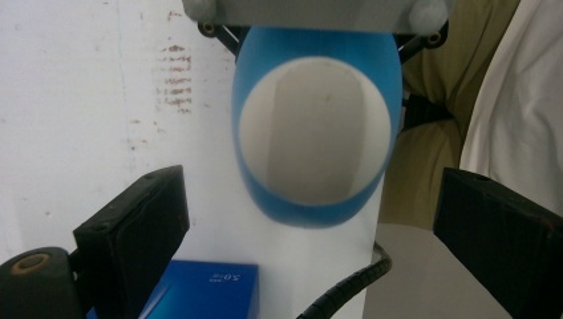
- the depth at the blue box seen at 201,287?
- 12.8 inches
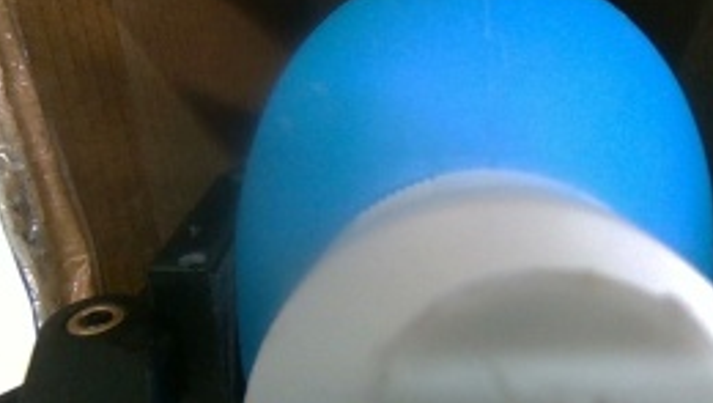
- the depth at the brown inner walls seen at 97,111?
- 3.2 inches
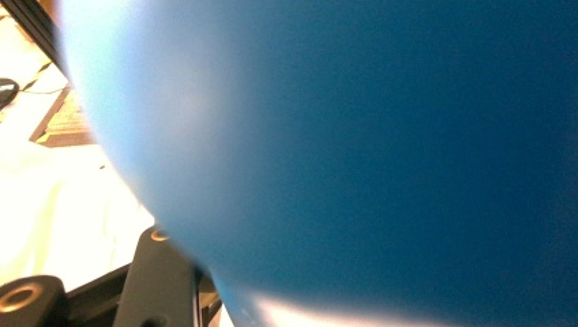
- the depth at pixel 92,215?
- 13.8 inches
